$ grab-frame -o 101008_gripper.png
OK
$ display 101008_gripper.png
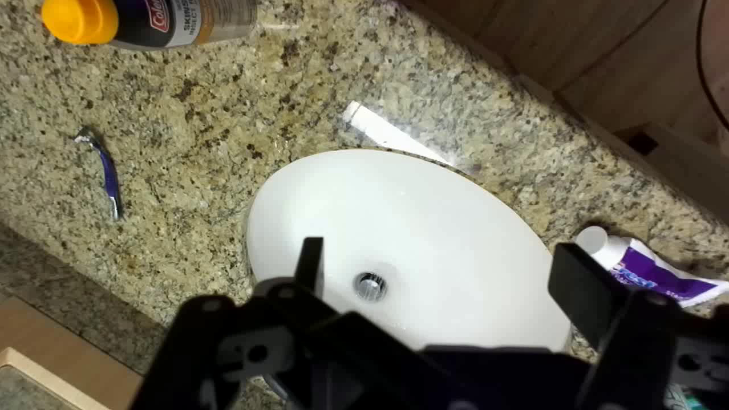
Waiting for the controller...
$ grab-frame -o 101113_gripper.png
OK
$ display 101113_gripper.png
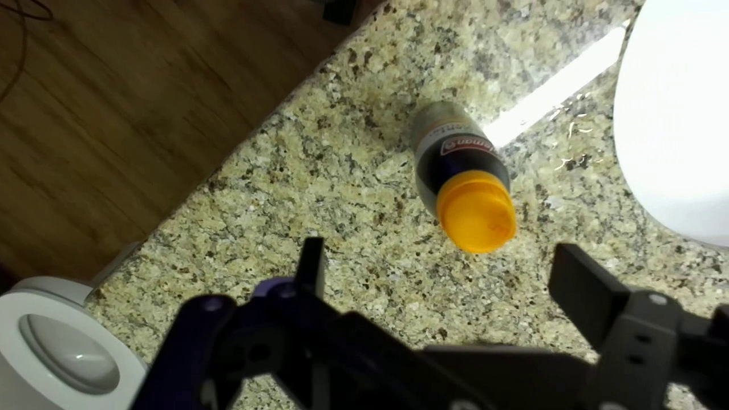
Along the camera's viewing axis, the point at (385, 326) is 17.5 inches out.
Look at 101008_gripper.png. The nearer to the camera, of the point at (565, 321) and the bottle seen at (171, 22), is the bottle seen at (171, 22).
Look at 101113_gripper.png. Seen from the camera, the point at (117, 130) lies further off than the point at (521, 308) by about 34.9 inches.
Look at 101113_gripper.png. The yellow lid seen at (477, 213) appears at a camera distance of 8.1 inches.
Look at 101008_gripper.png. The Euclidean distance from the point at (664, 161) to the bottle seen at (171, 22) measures 43.9 inches.
